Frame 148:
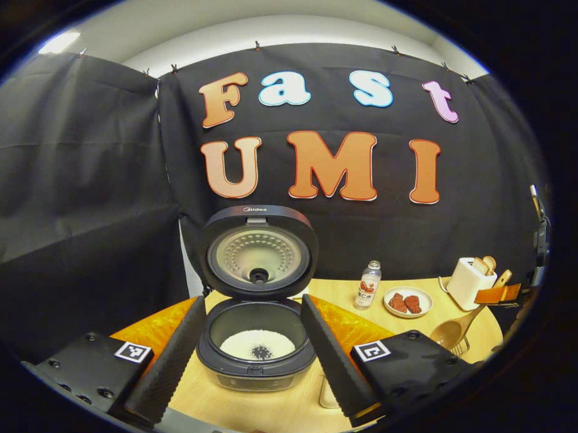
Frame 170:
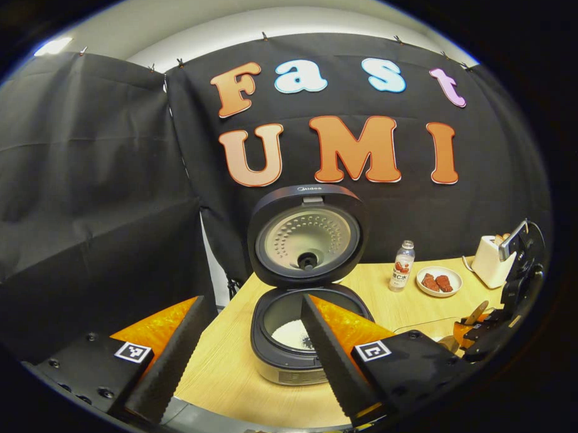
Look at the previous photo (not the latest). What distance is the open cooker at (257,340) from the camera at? The depth is 40 centimetres.
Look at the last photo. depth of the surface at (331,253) The surface at (331,253) sits about 41 centimetres away.
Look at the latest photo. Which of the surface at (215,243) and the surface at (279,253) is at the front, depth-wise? The surface at (279,253) sits closer.
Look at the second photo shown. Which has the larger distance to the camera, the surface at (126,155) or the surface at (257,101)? That's the surface at (257,101).
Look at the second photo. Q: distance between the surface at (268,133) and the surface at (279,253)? That's roughly 64 centimetres.
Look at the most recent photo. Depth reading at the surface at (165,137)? Maybe 82 centimetres.
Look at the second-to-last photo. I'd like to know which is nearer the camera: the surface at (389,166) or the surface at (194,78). I'd say the surface at (389,166).
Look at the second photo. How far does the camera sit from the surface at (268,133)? Depth: 81 centimetres.
